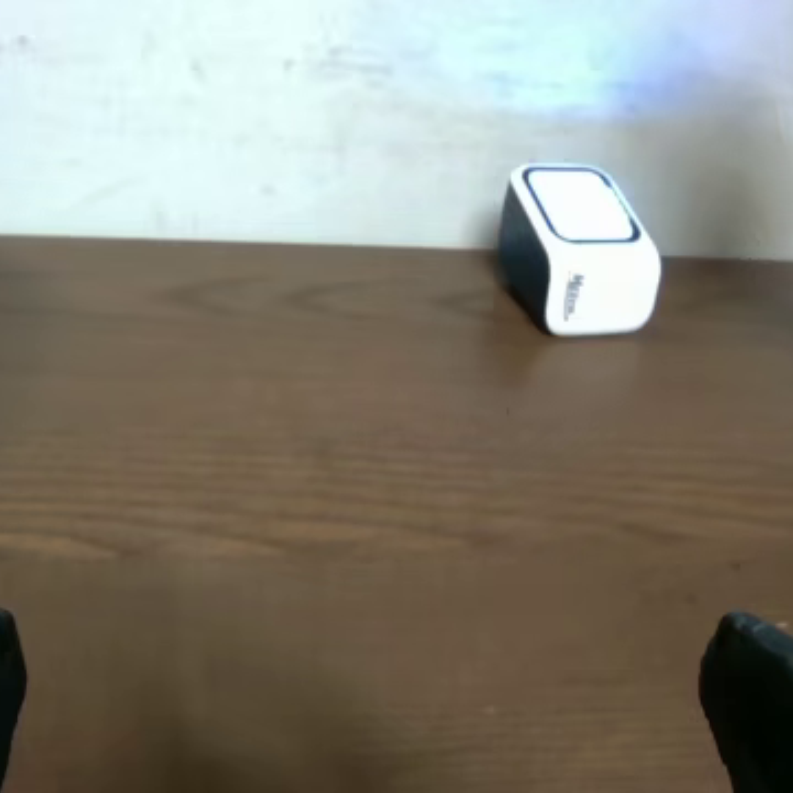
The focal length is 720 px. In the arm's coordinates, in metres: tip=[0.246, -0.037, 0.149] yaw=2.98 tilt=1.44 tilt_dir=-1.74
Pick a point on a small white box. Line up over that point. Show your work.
Small white box: pixel (580, 250)
Where the gripper would land: below the image
Offset right in the image ≈ 0.160 m
Offset up in the image ≈ 0.402 m
Image right, in the arm's axes = (cos(yaw), sin(yaw)) = (cos(2.98), sin(2.98)) = (-0.987, 0.161)
Image up, in the arm's axes = (-sin(yaw), cos(yaw)) = (-0.161, -0.987)
Move = offset right · image right + offset up · image up = 0.160 · (-0.987, 0.161) + 0.402 · (-0.161, -0.987) = (-0.223, -0.371) m
New position = tip + move = (0.246, -0.037) + (-0.223, -0.371) = (0.023, -0.408) m
Distance to move = √((-0.223)² + (-0.371)²) = 0.433 m
Lined up to begin with (within 0.02 m)? 0.433 ≥ 0.02, so no
